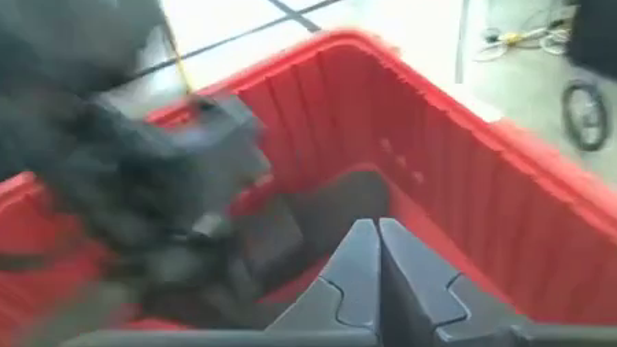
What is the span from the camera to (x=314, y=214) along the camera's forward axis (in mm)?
519

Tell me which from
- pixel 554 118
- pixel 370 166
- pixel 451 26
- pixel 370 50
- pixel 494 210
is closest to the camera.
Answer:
pixel 494 210

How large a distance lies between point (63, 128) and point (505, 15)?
2747mm

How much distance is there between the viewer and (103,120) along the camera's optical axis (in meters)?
0.24

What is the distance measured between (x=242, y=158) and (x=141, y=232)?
0.07m

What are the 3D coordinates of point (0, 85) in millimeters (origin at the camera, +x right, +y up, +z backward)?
(-133, 38, -199)

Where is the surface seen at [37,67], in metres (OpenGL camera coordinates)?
(-0.109, 0.043, -0.184)

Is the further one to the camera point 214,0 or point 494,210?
point 214,0

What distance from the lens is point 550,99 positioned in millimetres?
1976

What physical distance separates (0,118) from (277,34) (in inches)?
105.23

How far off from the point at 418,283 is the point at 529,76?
236.9cm

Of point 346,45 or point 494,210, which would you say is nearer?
point 494,210

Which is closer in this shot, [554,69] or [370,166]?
[370,166]

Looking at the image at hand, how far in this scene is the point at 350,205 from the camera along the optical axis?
1.711 feet

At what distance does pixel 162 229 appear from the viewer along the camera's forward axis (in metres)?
0.25

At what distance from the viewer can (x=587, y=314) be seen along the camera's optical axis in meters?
0.32

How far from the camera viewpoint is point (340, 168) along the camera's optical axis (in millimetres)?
599

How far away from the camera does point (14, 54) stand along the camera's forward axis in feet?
0.58

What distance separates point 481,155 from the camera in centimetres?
34.5

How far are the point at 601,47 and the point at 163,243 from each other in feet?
7.69

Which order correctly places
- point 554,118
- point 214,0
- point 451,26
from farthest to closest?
point 214,0
point 451,26
point 554,118

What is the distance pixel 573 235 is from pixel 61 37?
12.26 inches

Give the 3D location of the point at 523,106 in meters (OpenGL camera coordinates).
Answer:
(0.995, 0.310, -1.980)
